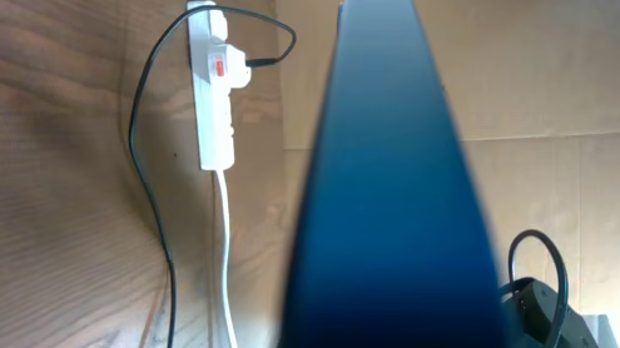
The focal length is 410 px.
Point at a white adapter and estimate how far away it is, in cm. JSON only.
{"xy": [219, 69], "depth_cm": 48.0}
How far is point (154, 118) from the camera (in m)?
0.414
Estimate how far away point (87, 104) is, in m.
0.319
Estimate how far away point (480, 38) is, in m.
0.878
